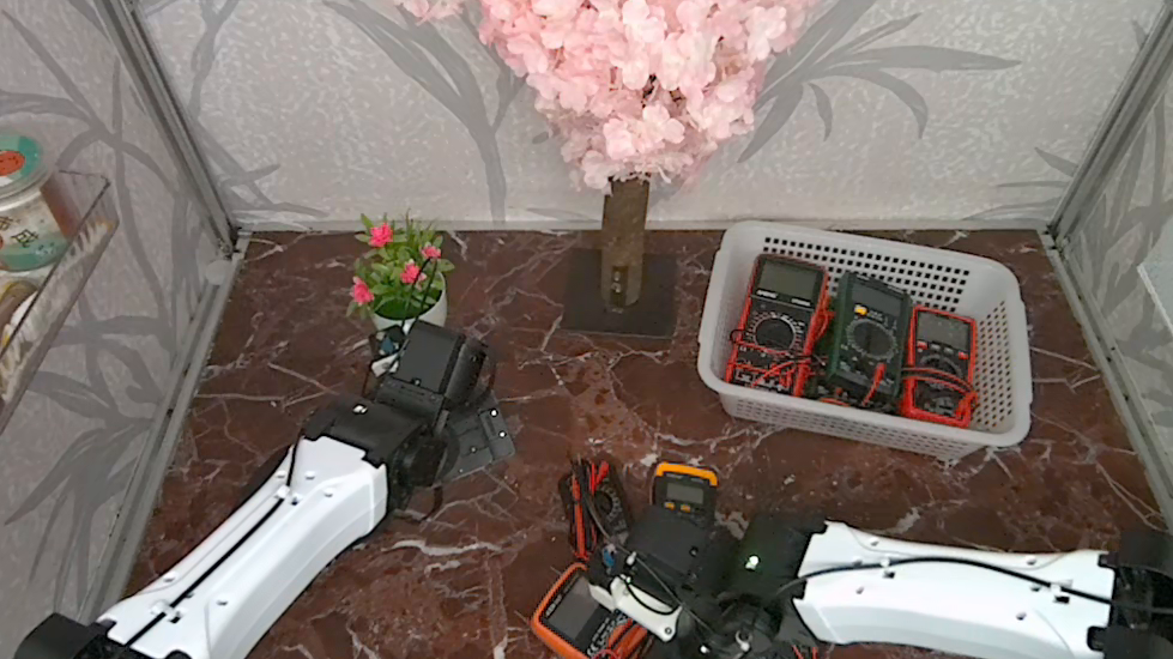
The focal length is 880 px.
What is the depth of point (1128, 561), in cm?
47.8
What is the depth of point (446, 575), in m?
0.917
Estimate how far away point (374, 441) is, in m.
0.589
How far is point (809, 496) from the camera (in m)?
0.973
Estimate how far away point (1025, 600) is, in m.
0.483
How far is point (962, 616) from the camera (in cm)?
49.7
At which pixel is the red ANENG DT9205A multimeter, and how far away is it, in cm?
(779, 340), 100.3 cm
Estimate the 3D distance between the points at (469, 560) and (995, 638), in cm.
57.2
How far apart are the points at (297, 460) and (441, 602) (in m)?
0.394
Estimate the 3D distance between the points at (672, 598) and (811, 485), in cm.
37.9
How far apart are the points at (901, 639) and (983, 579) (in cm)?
6.9
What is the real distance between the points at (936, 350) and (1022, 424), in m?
0.143
